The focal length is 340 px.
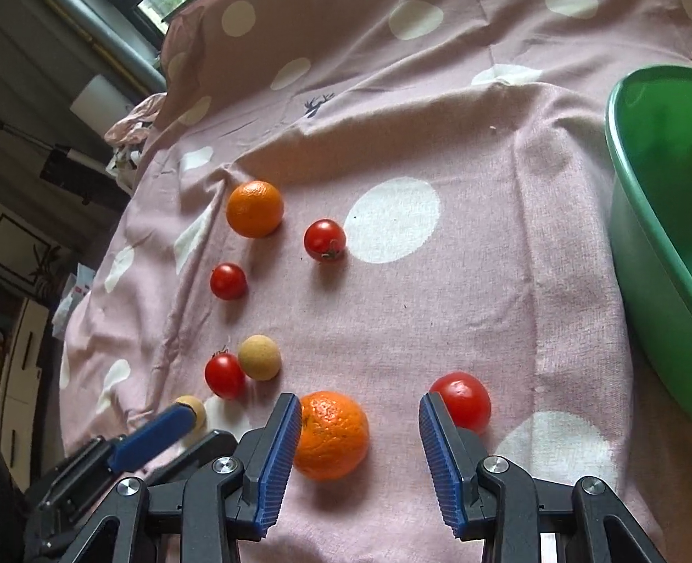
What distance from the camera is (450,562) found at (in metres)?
0.090

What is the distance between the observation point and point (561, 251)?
13.4 centimetres

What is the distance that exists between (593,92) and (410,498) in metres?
0.320

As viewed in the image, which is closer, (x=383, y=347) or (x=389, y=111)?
(x=383, y=347)

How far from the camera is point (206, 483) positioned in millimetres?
66

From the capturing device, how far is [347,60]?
35.1 centimetres

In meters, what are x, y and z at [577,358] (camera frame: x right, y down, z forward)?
(0.092, 0.029, 0.110)

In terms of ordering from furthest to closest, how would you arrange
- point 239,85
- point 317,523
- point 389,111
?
point 239,85 → point 389,111 → point 317,523

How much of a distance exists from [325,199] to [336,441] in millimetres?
185

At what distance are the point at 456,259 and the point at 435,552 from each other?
0.491 ft

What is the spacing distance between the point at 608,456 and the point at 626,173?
0.320ft

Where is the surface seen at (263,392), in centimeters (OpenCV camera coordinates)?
(-5.3, 7.0, 20.3)

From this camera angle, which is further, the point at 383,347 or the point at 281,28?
the point at 281,28

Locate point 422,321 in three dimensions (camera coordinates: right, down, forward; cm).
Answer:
(4.1, 2.1, 17.8)

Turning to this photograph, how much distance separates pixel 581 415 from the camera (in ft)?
0.324

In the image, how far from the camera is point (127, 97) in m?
0.869

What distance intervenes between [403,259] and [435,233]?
0.025 metres

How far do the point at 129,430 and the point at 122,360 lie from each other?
0.423 feet

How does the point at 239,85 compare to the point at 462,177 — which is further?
the point at 239,85

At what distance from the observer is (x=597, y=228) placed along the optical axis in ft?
0.399

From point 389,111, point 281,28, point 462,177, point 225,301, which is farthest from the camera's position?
point 281,28

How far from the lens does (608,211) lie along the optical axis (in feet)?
0.425

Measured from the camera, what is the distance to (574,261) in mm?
126
